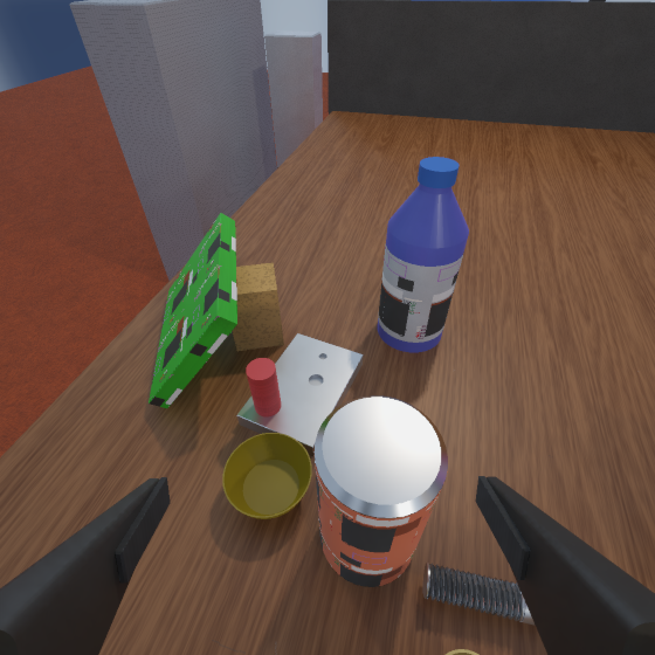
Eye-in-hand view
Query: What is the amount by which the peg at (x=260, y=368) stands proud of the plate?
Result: 4.9 centimetres
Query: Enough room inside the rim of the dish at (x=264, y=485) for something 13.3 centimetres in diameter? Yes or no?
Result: no
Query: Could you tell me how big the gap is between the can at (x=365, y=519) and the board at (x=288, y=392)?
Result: 3.8 centimetres
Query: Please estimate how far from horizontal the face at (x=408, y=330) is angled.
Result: 90°
